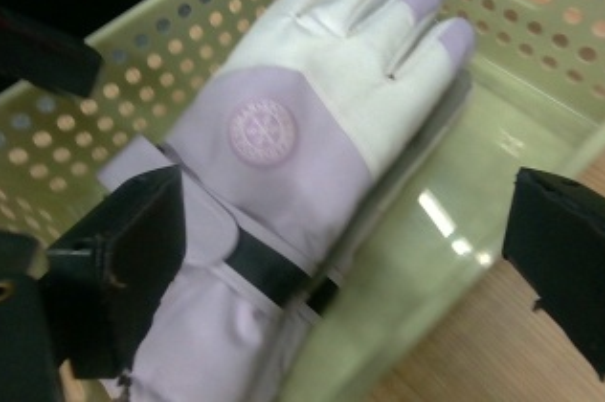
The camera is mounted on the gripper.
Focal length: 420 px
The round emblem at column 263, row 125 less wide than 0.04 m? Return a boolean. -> true
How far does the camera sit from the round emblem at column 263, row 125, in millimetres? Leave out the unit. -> 175
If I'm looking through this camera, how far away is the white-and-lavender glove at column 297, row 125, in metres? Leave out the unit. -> 0.179
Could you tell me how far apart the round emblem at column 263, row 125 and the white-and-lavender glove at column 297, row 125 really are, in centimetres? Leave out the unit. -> 1.5
